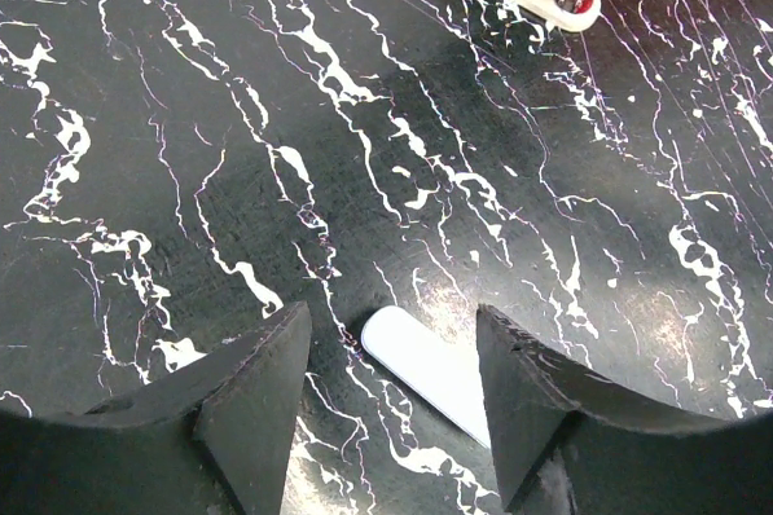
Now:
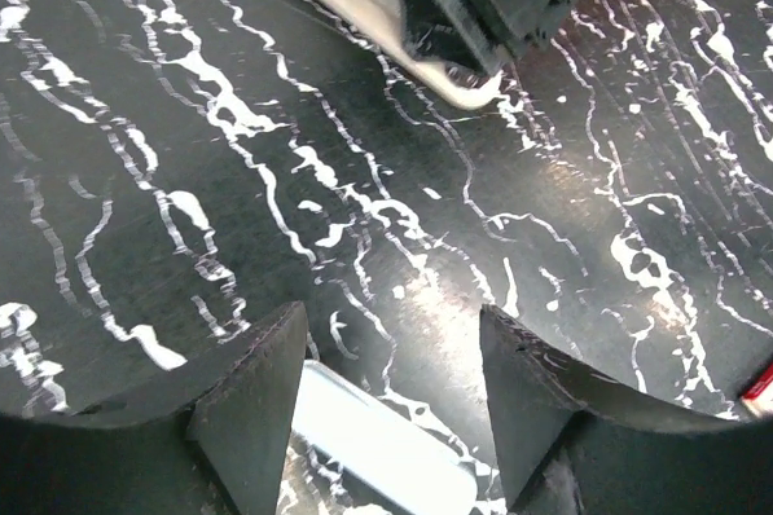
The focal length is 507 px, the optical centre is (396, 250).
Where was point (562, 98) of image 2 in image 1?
[632, 98]
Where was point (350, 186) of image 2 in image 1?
[437, 157]
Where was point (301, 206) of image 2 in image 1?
[394, 170]
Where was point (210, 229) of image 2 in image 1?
[310, 183]
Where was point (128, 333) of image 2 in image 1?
[231, 267]
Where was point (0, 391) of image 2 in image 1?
[115, 307]
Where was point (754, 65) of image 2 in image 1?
out of view
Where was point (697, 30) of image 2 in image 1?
[758, 48]
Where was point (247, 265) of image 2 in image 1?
[341, 219]
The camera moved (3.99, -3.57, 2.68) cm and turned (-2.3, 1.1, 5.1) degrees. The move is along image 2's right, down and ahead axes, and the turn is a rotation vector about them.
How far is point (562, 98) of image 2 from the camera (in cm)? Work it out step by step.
Match in image 1: (632, 98)
Lens distortion: small
With the camera's turn undone = (632, 98) rotated by (2.3, -1.1, -5.1) degrees = (608, 57)
Disparity in x = 608 − 562 = 46 px
Pixels from centre = 608 − 396 = 212 px
Depth = (focal length × move right − pixels from centre × move ahead) ÷ disparity = (507 × 3.99 − 212 × 2.68) ÷ 46 = (2022.93 − 568.16) ÷ 46 = 1454.77 ÷ 46 = 31.6 cm
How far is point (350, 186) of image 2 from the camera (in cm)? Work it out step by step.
Match in image 1: (437, 157)
Lens distortion: small
With the camera's turn undone = (437, 157) rotated by (2.3, -1.1, -5.1) degrees = (418, 133)
Disparity in x = 418 − 350 = 68 px
Pixels from centre = 418 − 396 = 22 px
Depth = (focal length × move right − pixels from centre × move ahead) ÷ disparity = (507 × 3.99 − 22 × 2.68) ÷ 68 = (2022.93 − 58.96) ÷ 68 = 1963.97 ÷ 68 = 28.9 cm
